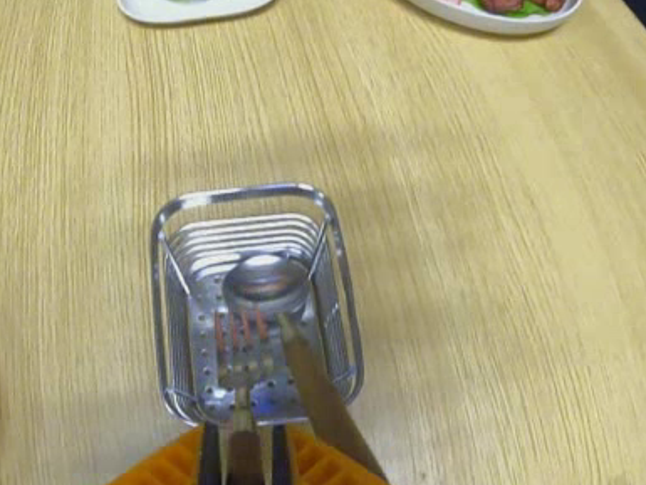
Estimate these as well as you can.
The distance from the camera to the point at (529, 177) is 14 inches.
From the look of it, the point at (500, 264) is 13 inches from the camera.
distance from the point at (84, 260) to the point at (316, 452) is roughly 9 inches
The point at (507, 302) sits 12 inches from the camera.
Relative to the camera, the point at (84, 260) sits at a depth of 12 inches.
